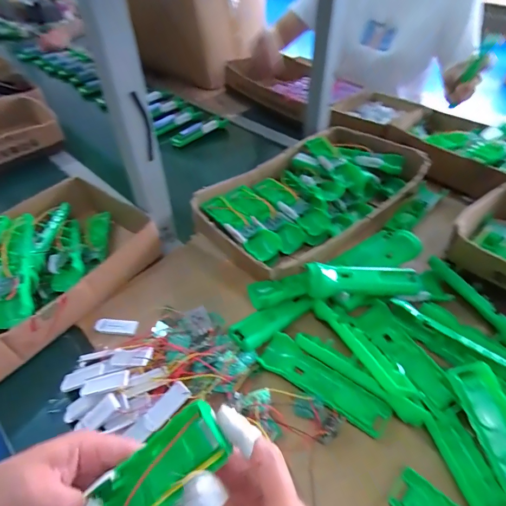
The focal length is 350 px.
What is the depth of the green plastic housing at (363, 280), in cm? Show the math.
Edges: (307, 281), (421, 281)
True size ~ 16.0 cm
Size in pixels = 421 - 307 = 114 px
Distance from the camera = focal length * true size / size in pixels = 350 * 16.0 / 114 = 49.1 cm
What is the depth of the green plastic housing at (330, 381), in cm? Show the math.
Edges: (269, 341), (386, 419)
True size ~ 16.9 cm
Size in pixels = sqrt((386 - 269)**2 + (419 - 341)**2) = 141 px
Distance from the camera = focal length * true size / size in pixels = 350 * 16.9 / 141 = 42.0 cm
